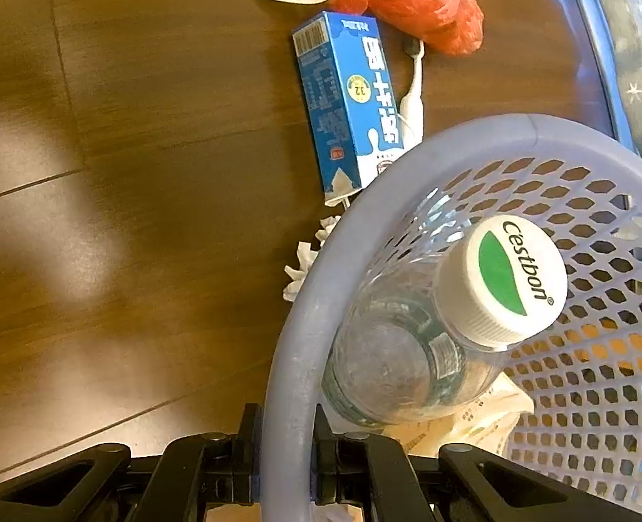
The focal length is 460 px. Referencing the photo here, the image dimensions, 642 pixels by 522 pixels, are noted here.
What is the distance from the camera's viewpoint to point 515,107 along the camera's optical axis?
0.477 meters

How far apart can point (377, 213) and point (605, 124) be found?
0.741 metres

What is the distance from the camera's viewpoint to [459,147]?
0.135 metres

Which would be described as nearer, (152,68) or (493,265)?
(493,265)

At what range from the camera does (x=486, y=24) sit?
1.502 feet

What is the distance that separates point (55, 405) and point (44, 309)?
5.3 cm

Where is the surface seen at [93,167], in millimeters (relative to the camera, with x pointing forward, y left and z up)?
(232, 123, 54)

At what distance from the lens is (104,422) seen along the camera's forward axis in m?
0.232

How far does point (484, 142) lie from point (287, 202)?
0.180 meters

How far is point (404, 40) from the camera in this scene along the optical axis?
0.369 m

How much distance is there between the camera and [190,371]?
26.4 cm

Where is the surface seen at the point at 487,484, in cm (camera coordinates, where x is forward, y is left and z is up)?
(7.0, -2.9, -3.7)

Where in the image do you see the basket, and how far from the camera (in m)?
(302, 309), 0.112 m

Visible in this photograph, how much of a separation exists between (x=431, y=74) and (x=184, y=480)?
40.1 cm

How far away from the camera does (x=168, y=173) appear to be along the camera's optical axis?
0.846 ft

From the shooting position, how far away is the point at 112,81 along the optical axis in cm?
23.8

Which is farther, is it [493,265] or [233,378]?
[233,378]

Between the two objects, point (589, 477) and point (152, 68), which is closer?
point (589, 477)
